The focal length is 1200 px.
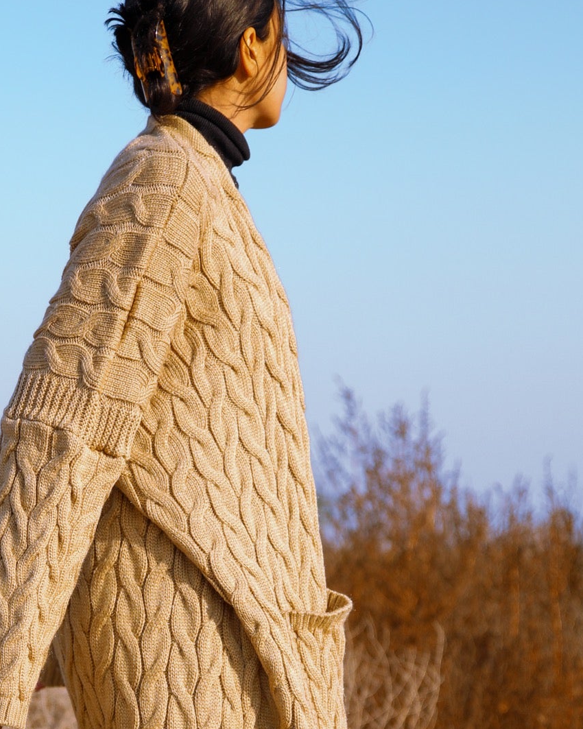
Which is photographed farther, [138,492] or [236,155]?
[236,155]

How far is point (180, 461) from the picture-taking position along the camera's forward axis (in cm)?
152

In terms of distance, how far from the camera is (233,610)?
4.86 feet

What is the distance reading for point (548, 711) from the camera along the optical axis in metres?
4.59

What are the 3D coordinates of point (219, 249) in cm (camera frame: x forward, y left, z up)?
(161, 10, 15)

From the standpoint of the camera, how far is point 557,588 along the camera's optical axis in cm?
518

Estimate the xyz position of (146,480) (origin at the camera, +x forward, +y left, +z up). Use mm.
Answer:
(1504, 183, -146)

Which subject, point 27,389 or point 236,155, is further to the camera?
point 236,155

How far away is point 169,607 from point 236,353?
35 centimetres

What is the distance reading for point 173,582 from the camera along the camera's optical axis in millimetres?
1483

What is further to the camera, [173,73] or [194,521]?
[173,73]

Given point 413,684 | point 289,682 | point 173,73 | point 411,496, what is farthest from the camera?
point 411,496

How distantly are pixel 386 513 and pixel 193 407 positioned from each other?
3916mm

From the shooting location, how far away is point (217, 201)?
5.37ft

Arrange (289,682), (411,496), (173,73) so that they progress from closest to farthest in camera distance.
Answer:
(289,682)
(173,73)
(411,496)

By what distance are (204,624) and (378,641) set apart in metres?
3.60

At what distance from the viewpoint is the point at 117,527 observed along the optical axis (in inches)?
59.9

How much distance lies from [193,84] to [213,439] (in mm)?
540

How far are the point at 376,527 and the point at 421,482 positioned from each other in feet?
0.94

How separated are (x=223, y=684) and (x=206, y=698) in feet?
0.09

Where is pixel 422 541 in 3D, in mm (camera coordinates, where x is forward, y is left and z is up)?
(5279, -572, -777)

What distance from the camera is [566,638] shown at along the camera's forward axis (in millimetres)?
5043

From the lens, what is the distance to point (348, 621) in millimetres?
5229
